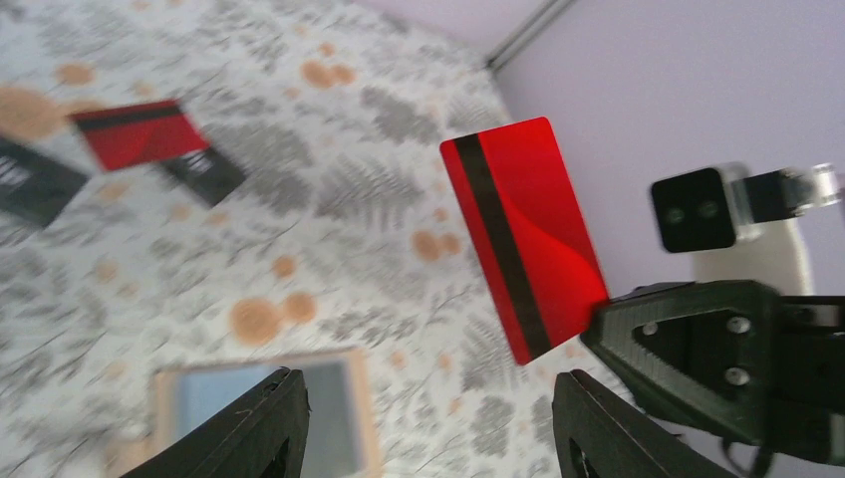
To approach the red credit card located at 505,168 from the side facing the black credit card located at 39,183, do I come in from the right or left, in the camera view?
Left.
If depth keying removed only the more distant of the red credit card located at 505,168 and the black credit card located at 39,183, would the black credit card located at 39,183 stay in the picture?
No.
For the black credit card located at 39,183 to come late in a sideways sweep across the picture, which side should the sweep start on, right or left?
Right.
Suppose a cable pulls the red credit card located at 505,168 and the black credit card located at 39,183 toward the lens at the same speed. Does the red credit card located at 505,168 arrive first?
Yes.
